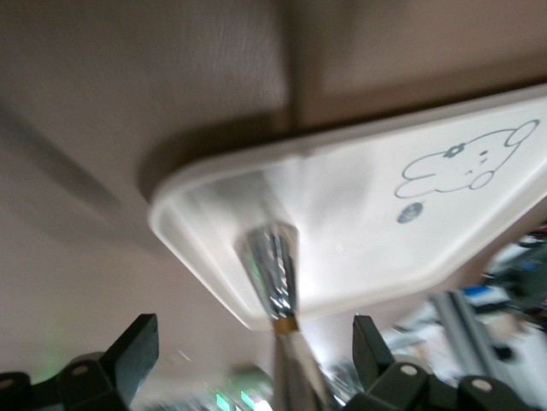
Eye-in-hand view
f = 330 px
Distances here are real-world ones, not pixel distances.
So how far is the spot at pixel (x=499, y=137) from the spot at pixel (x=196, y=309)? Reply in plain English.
27.4 centimeters

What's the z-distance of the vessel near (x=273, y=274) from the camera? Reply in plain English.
Somewhere near 18.1 centimeters.

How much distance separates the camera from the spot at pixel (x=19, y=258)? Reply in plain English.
Estimated at 16.4 centimeters.

